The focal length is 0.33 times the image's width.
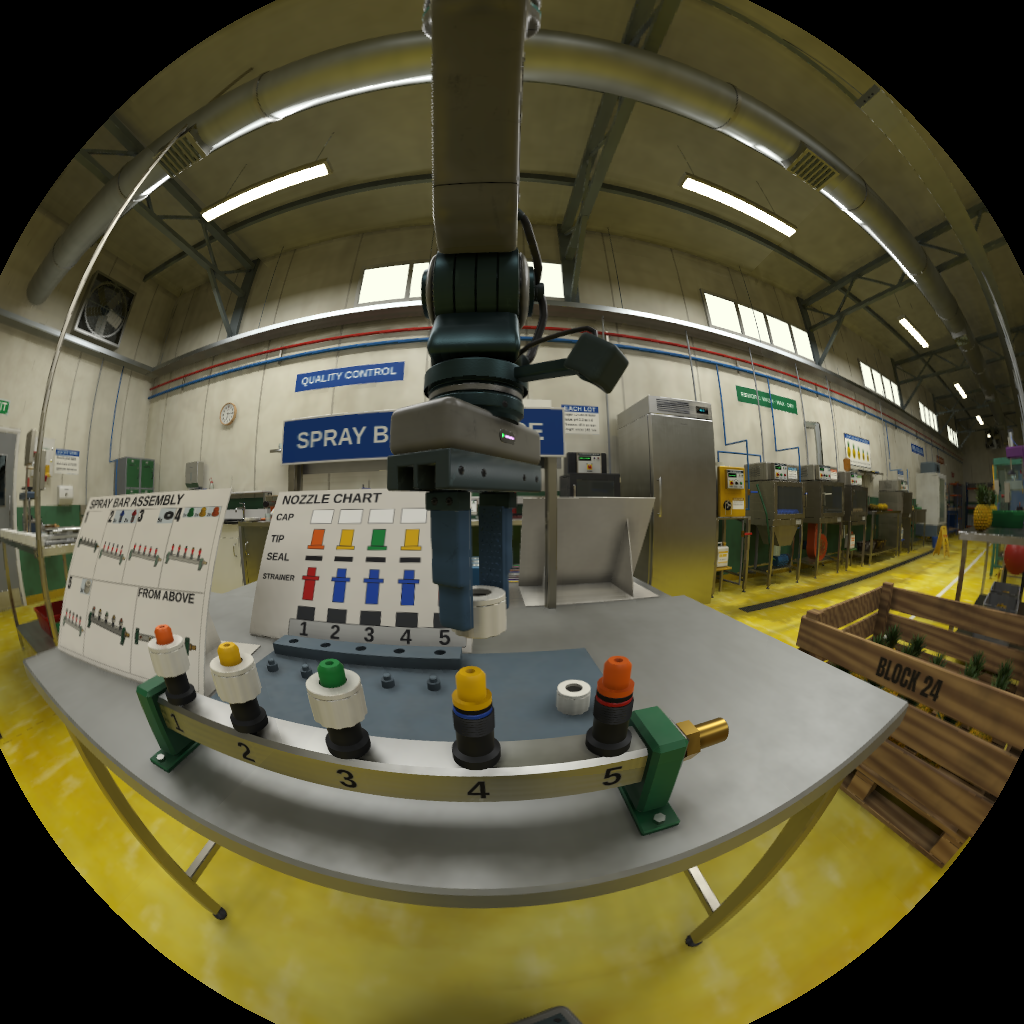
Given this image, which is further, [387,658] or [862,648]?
[862,648]

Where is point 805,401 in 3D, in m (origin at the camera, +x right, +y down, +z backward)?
(4.699, -1.769, -3.802)

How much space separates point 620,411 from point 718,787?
3799 millimetres

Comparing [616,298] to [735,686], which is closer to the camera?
[735,686]

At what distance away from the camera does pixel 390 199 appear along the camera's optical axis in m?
2.712

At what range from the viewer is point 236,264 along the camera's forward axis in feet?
9.752

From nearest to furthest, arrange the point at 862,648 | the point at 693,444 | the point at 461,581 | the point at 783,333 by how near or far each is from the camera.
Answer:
the point at 461,581 < the point at 862,648 < the point at 693,444 < the point at 783,333

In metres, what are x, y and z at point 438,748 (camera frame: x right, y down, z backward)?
(-0.050, 0.161, -0.189)

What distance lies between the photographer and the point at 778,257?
9.766ft

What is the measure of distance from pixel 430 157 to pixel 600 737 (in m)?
4.509

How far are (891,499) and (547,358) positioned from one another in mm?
7276

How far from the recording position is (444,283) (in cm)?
18.2

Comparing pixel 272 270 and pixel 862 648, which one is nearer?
pixel 862 648

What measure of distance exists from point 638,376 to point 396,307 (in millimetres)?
2858

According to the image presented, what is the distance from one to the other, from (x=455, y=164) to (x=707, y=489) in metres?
3.281

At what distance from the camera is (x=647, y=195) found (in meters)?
2.575

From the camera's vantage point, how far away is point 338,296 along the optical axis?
10.734ft

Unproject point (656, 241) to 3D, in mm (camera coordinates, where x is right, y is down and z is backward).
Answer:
(2074, -3883, -3477)

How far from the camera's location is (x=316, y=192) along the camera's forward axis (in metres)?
2.255

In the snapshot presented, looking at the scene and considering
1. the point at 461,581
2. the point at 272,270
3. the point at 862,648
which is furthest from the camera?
the point at 272,270

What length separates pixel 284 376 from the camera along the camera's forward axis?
3.263 meters

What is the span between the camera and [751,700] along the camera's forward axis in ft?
0.958

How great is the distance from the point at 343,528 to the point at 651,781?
599mm
